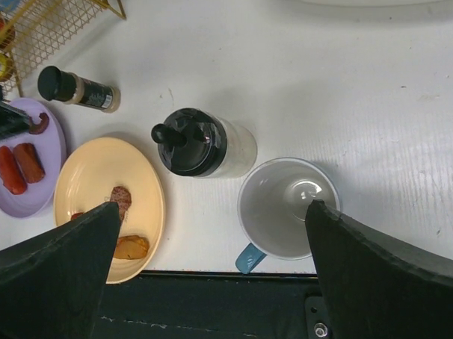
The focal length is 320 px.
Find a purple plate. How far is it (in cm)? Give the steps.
Location: (22, 205)
Opposite edges: (6, 212), (41, 104)
Size in the image = √((41 - 6)² + (212 - 104)²) = 114 px
Real size ≈ 19.6 cm
Depth = focal length · real size / size in the image = 320 · 19.6 / 114 = 55.0 cm
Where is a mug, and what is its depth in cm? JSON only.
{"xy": [285, 183], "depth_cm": 34.3}
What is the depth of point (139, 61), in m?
0.455
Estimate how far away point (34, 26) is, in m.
0.543
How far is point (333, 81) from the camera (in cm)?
34.2
